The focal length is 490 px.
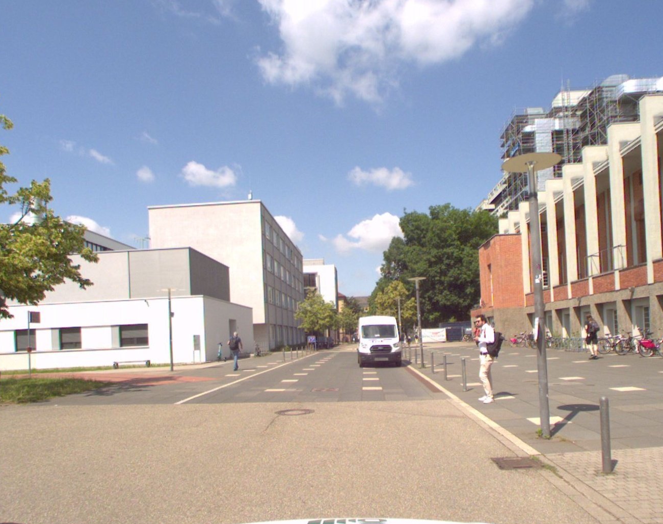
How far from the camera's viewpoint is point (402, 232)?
77303 millimetres

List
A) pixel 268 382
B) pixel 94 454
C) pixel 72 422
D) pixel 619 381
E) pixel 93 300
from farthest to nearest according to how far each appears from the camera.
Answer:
1. pixel 93 300
2. pixel 268 382
3. pixel 619 381
4. pixel 72 422
5. pixel 94 454

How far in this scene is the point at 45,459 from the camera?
616 cm

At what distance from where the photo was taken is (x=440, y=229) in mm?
70056

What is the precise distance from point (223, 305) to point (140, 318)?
259 inches

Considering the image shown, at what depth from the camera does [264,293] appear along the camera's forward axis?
172 ft

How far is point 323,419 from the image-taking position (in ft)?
28.1

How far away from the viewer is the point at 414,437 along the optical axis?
22.2 ft

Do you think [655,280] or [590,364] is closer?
[590,364]

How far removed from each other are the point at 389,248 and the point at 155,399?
6741cm

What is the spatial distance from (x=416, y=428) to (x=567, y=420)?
238cm

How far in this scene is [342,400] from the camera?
1113cm

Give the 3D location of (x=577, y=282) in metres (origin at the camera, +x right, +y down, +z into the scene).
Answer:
(15.00, 1.32, 30.02)

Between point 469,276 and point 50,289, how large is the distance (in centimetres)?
5861

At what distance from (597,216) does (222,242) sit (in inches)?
1397

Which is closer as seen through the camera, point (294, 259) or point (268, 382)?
point (268, 382)

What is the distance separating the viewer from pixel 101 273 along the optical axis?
36.0 meters

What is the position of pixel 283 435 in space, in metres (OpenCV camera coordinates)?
(-0.74, 2.62, 7.28)

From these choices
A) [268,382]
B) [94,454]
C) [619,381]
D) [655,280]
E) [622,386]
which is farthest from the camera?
[655,280]

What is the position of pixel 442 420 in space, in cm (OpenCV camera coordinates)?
(188, 265, 807)

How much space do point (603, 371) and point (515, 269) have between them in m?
26.7

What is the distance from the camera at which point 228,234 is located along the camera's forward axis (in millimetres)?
53384

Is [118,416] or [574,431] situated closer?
[574,431]
